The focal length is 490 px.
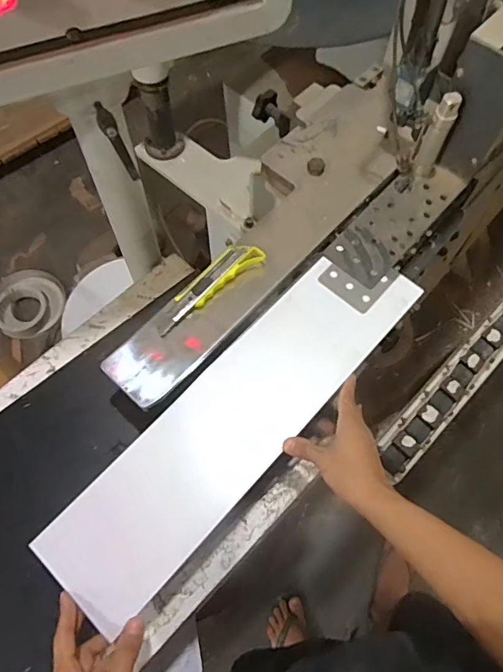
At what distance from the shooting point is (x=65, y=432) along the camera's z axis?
677mm

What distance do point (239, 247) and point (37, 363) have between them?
34.8 cm

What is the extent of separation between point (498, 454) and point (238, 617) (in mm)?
887

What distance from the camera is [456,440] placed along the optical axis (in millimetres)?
1464

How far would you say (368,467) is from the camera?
0.520 metres

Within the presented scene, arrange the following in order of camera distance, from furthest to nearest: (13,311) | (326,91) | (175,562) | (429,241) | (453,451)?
(13,311)
(453,451)
(326,91)
(429,241)
(175,562)

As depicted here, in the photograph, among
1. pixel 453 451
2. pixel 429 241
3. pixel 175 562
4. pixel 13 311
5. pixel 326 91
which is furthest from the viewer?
pixel 13 311

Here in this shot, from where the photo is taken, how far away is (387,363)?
1564 millimetres

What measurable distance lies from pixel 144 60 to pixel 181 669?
2.689 feet

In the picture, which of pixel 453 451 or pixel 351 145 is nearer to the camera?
pixel 351 145

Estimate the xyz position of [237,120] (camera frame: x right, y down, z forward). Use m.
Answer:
(-0.037, -0.583, 1.317)

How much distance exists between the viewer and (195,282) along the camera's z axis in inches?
25.47

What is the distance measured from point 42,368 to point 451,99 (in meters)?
0.655

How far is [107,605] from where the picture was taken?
51.8 cm

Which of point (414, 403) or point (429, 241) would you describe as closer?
point (414, 403)

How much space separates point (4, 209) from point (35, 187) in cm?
13.9

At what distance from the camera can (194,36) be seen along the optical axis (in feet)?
1.507

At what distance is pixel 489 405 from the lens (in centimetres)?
152.5

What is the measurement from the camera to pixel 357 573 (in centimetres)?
133.6

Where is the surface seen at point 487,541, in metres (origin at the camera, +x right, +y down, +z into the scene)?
(0.654, 0.568, 1.347)

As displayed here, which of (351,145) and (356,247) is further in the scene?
(351,145)

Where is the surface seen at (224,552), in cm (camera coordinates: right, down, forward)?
(-3.5, 27.9, 62.9)

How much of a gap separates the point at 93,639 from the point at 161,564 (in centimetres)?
10.4
